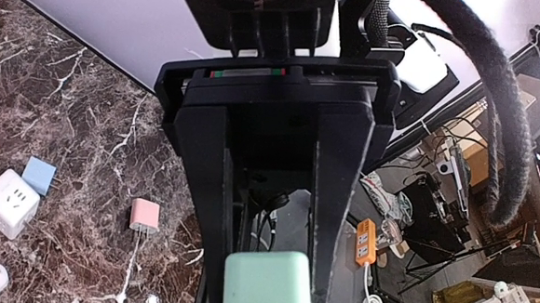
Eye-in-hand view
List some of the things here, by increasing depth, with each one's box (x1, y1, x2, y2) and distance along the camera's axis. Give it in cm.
- blue block: [22, 156, 57, 196], 36.0 cm
- pink charger: [129, 198, 160, 234], 45.4 cm
- black tripod: [398, 240, 521, 295], 300.7 cm

